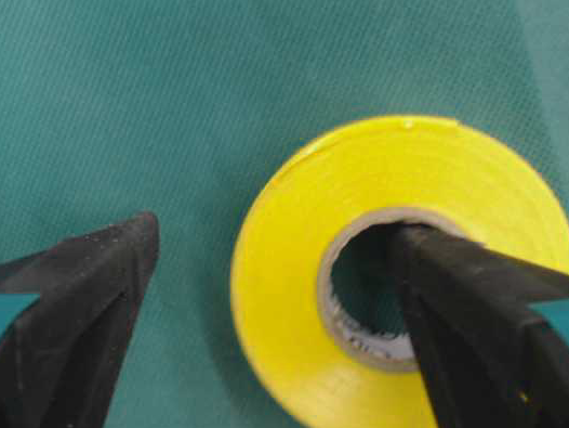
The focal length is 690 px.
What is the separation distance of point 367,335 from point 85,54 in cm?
9.5

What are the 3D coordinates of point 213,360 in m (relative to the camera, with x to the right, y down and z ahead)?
(-0.018, 0.037, 0.174)

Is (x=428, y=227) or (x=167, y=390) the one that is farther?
(x=167, y=390)

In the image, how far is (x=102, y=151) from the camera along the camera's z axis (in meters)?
0.167

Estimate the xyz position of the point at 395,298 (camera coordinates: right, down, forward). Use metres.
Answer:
(0.026, 0.020, 0.166)

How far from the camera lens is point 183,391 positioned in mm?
175

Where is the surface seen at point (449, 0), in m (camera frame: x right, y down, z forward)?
(0.037, -0.048, 0.157)

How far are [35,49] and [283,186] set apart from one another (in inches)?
2.81

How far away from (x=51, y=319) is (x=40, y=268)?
18mm

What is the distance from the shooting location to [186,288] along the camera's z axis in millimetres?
171

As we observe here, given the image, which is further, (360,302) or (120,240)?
(360,302)

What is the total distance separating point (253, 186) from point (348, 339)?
1.67 inches

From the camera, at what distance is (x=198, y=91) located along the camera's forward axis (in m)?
0.164

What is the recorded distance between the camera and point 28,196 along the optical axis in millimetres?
170

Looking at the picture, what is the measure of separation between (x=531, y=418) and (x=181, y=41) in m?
0.111

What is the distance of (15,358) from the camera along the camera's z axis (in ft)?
0.294

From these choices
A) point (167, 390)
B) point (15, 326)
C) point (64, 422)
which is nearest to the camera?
point (15, 326)

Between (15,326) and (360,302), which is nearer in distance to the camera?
(15,326)

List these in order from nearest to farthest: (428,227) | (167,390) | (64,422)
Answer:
1. (64,422)
2. (428,227)
3. (167,390)

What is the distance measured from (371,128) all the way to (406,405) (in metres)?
0.061

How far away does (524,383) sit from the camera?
10.4 cm

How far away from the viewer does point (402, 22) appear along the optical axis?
0.519 feet

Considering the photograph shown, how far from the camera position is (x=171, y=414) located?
0.176 m
